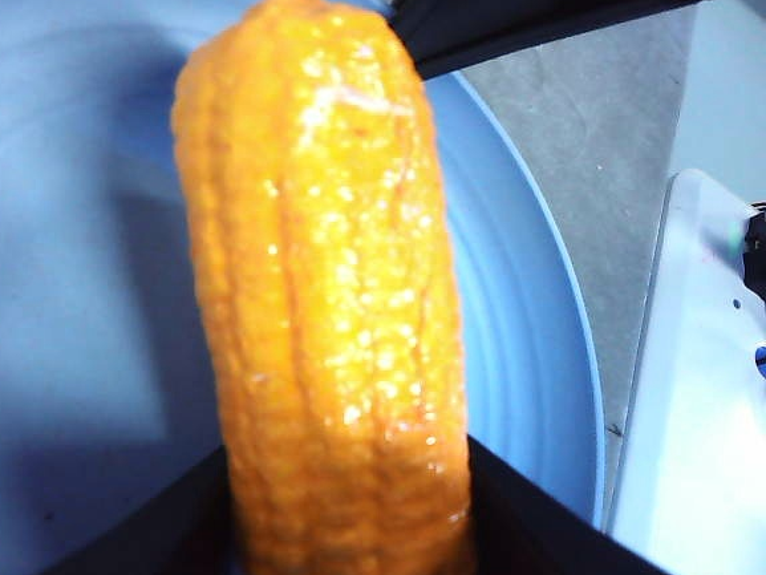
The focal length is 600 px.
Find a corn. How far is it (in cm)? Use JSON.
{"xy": [329, 333], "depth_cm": 9.4}
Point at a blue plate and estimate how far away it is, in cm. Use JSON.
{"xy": [37, 322], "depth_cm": 15.1}
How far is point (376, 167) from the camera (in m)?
0.098
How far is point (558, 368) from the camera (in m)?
0.200
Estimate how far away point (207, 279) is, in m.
0.100
